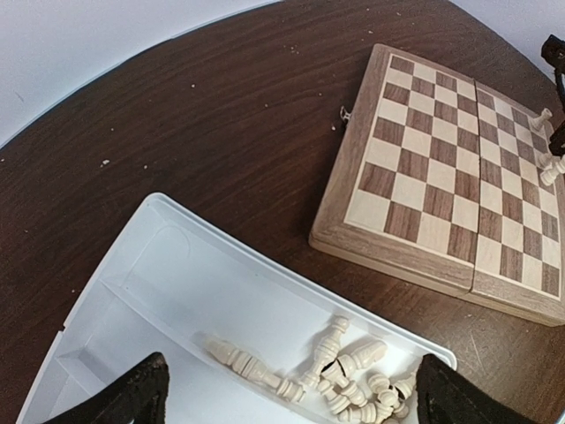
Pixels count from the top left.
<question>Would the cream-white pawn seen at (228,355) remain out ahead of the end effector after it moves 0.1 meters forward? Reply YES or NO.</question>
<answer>NO</answer>
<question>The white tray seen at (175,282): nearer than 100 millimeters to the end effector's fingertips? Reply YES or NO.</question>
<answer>NO</answer>
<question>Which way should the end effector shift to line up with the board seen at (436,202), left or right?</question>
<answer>Right</answer>
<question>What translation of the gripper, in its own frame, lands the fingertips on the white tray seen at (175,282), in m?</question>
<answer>Left: 0.098 meters / down: 0.055 meters / forward: 0.126 meters</answer>
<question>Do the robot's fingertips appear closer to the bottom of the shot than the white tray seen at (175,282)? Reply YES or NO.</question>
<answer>YES</answer>
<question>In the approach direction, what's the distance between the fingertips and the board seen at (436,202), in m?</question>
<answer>0.165 meters</answer>
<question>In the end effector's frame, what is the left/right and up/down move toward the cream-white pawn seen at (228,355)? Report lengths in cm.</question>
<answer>Left: 4.7 centimeters / down: 8.4 centimeters</answer>
